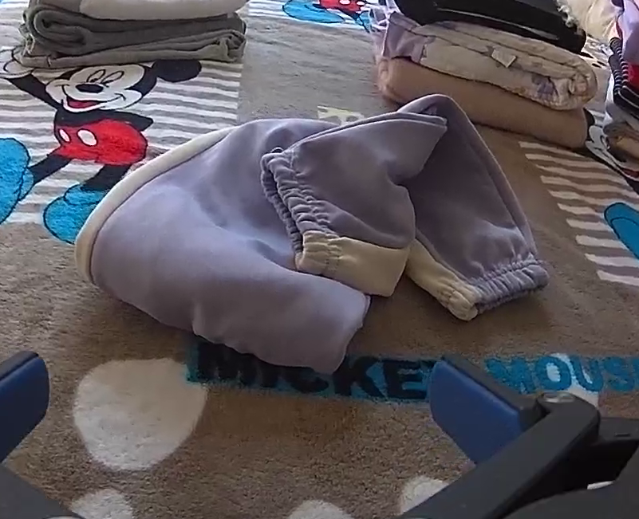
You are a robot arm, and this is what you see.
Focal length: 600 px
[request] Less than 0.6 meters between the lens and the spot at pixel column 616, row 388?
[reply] Yes.
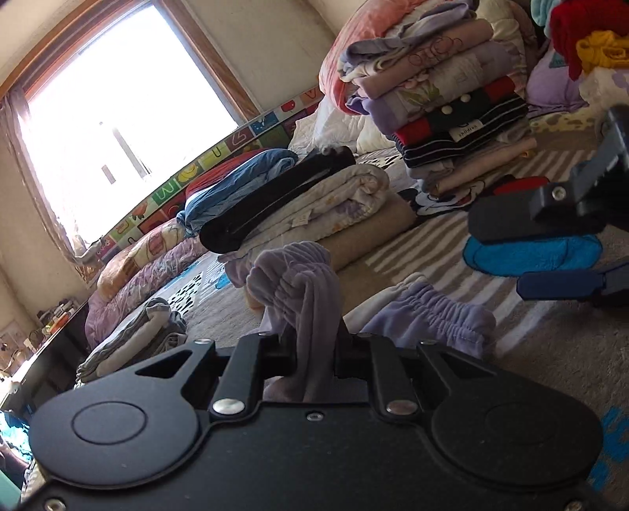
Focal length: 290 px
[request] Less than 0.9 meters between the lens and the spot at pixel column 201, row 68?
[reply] No.
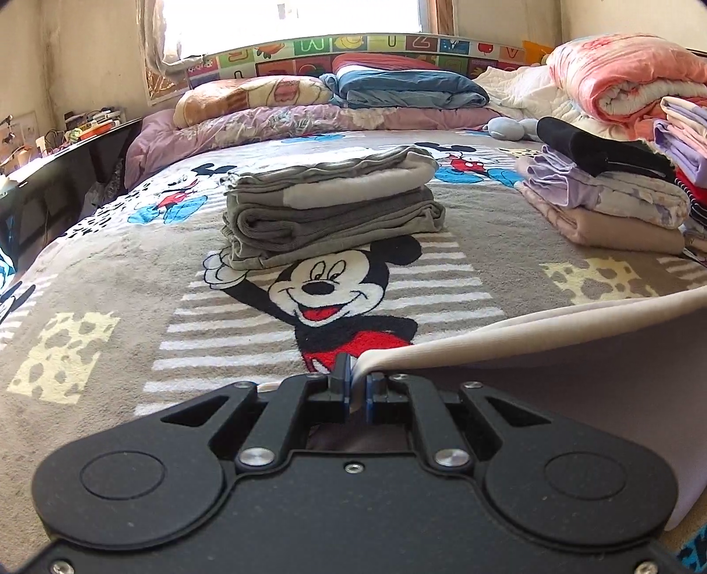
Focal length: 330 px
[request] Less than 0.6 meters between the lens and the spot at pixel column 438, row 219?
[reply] Yes.
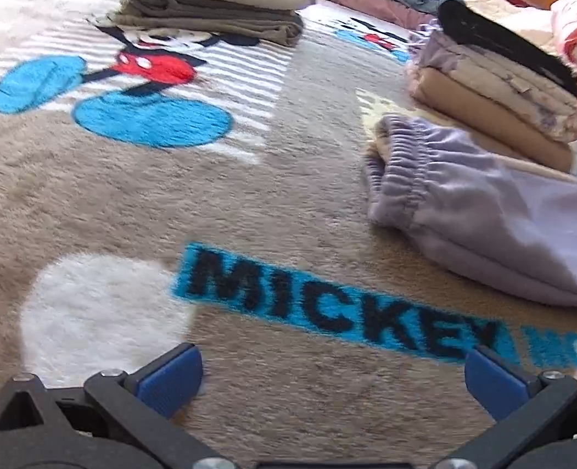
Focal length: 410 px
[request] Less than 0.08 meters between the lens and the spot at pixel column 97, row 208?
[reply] No.
